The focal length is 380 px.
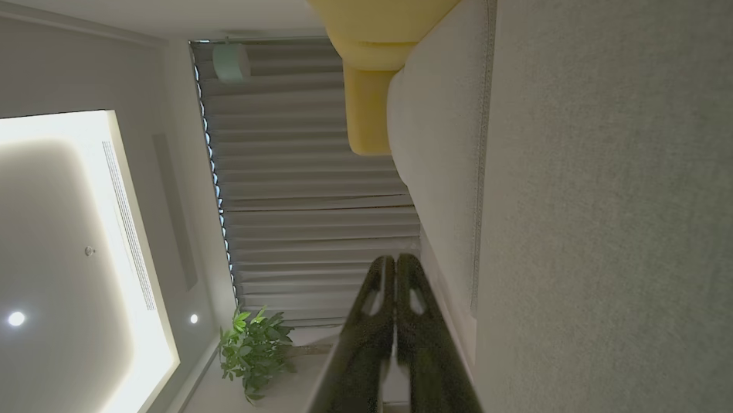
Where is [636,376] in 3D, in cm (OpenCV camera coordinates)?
(11.8, 7.4, 15.1)

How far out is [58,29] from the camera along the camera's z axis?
7.879ft

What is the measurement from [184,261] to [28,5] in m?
2.34

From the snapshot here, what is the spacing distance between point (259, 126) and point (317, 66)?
2.553ft

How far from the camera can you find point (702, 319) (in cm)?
12.2

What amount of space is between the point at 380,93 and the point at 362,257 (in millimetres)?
1837

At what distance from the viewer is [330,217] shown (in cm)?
392.7

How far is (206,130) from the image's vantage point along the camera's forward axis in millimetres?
3741

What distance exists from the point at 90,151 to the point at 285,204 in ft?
5.51

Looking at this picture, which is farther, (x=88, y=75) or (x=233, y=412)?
(x=233, y=412)

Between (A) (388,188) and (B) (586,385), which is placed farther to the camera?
(A) (388,188)

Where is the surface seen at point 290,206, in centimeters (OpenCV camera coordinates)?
(-76.0, 1.1, 391.7)

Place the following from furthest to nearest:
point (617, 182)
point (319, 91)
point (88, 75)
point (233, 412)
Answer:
point (319, 91)
point (233, 412)
point (88, 75)
point (617, 182)

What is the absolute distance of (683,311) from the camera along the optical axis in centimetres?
13.0

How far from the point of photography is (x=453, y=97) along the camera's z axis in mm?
626

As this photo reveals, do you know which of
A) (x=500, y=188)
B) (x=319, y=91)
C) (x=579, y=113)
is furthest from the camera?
(x=319, y=91)

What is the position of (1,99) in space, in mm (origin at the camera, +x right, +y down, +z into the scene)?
(-1862, -547, 2034)

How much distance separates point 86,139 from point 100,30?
712 millimetres

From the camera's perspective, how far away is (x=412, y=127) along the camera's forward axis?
1.12m

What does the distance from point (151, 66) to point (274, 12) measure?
1.53 m

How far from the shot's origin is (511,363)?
11.55 inches

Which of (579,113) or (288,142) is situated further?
(288,142)

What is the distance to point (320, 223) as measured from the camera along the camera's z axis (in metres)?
3.95
